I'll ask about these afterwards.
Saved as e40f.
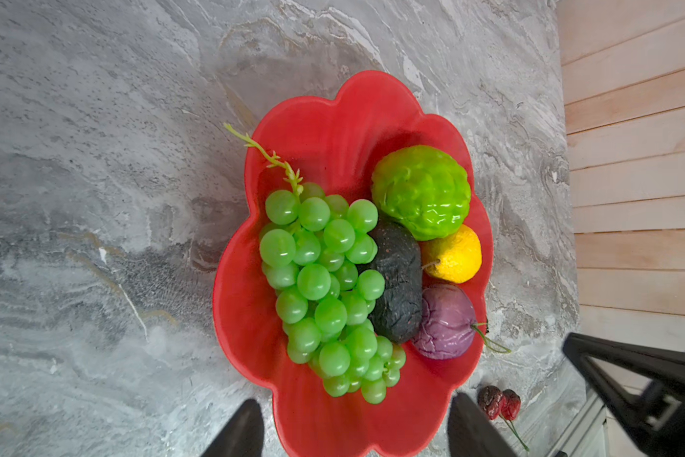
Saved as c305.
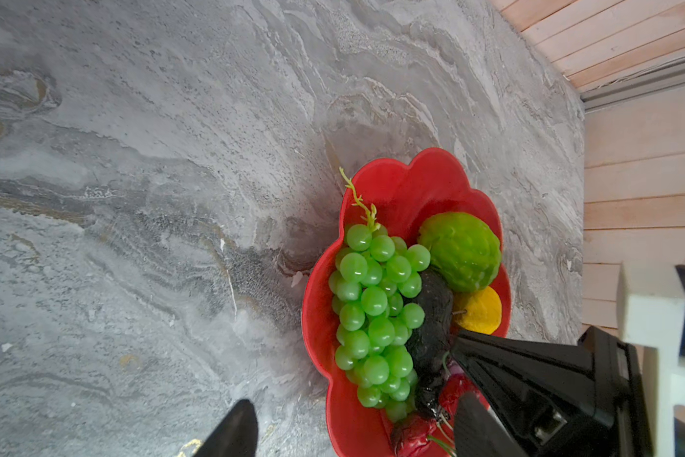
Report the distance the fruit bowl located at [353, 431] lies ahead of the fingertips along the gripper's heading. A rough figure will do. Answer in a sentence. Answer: To be level with the fruit bowl located at [353, 431], the gripper must still advance 87 mm.
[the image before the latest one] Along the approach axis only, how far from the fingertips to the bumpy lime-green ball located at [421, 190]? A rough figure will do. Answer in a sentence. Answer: The bumpy lime-green ball located at [421, 190] lies ahead of the gripper tips, along the gripper axis, by 158 mm.
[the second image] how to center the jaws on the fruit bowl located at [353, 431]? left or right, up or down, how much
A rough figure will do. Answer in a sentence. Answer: The gripper is lined up with the fruit bowl located at [353, 431] once it moves 1 mm right and 139 mm down.
